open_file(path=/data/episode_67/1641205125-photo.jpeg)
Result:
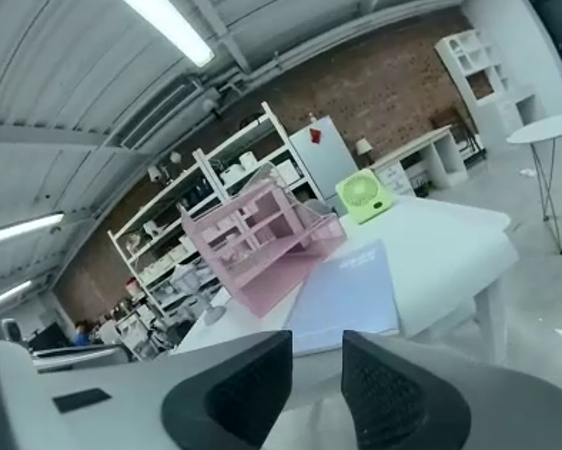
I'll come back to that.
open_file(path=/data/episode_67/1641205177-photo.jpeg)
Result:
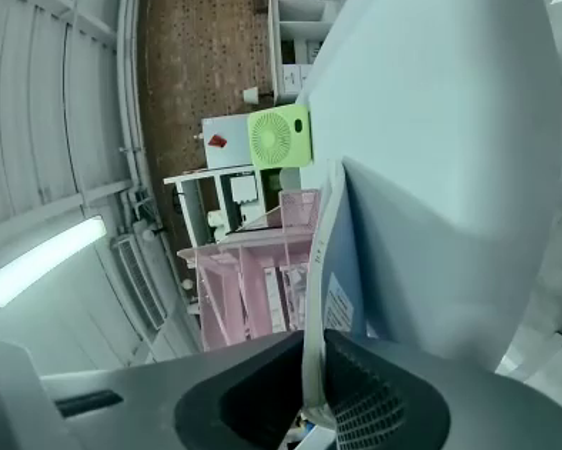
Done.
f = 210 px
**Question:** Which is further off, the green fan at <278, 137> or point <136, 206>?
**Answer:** Point <136, 206>

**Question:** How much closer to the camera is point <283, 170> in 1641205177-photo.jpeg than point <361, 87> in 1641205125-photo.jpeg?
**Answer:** 0.44 metres

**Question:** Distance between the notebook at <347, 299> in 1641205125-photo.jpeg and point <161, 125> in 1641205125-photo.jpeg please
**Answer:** Roughly 3.13 metres

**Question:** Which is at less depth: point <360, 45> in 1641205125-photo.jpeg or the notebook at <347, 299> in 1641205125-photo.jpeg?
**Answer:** The notebook at <347, 299> in 1641205125-photo.jpeg

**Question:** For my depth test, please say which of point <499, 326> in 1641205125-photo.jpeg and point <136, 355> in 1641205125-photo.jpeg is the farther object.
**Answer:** Point <136, 355> in 1641205125-photo.jpeg

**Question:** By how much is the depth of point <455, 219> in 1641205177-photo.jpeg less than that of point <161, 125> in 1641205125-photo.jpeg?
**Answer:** 2.47 metres

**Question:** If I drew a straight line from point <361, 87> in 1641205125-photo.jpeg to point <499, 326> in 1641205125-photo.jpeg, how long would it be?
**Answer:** Roughly 3.23 metres

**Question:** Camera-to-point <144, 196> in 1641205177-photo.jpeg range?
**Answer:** Roughly 2.67 metres

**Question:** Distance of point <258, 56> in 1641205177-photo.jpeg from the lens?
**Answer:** Roughly 2.33 metres

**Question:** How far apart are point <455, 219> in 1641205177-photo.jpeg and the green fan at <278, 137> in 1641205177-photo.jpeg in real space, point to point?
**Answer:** Roughly 0.42 metres

